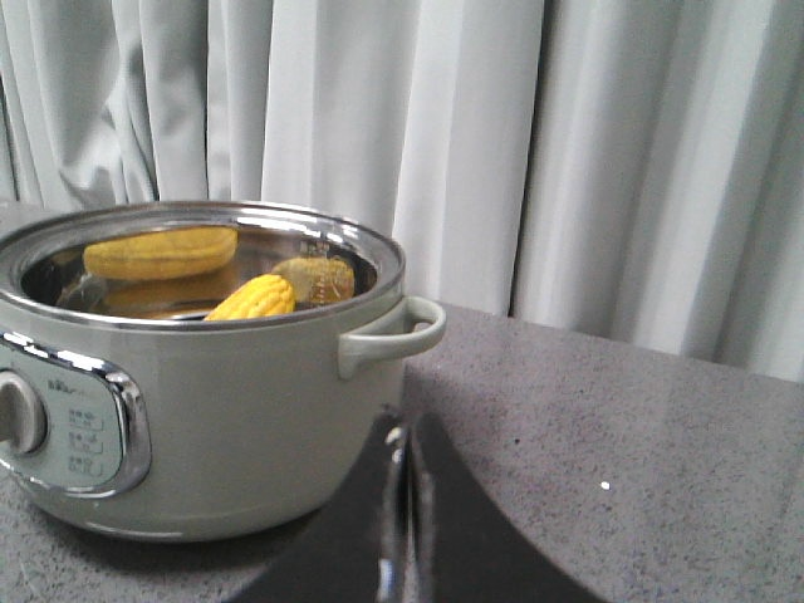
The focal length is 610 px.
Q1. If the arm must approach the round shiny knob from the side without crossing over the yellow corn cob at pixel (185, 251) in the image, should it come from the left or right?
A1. left

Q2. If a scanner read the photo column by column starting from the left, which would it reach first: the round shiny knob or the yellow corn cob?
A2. the round shiny knob

